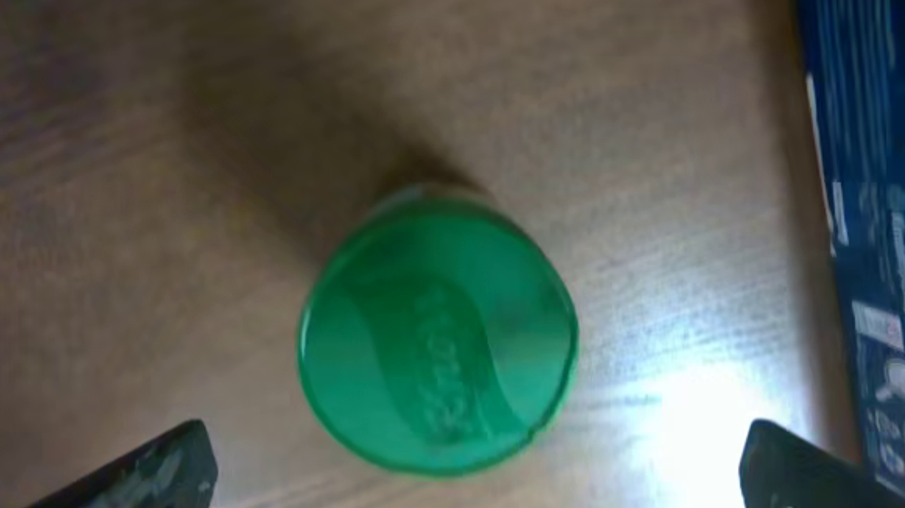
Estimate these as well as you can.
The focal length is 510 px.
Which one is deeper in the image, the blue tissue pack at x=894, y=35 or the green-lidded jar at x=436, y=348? the blue tissue pack
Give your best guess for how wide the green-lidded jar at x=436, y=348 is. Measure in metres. 0.064 m
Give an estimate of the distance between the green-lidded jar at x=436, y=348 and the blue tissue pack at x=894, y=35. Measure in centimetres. 16.4 cm
